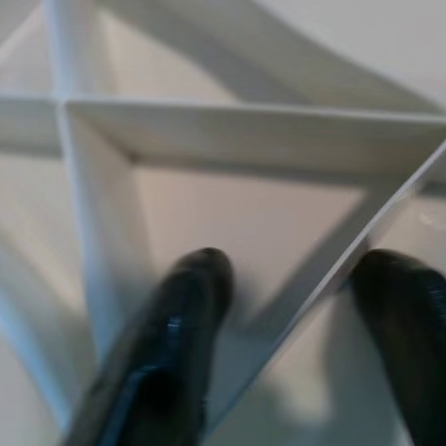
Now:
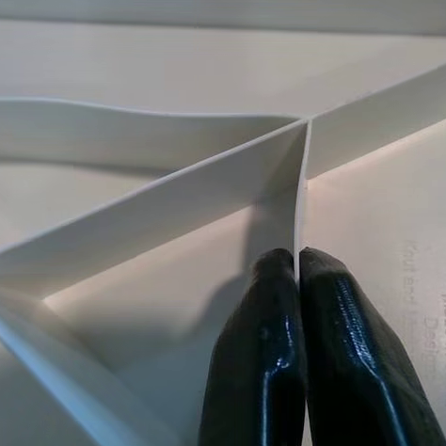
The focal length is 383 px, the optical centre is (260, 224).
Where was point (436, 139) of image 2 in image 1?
out of view
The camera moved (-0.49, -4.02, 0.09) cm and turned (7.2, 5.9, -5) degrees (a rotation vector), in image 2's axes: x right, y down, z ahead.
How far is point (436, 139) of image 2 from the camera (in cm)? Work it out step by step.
In image 1: out of view, so can't triangulate
Depth by eye ≈ 13.7 cm
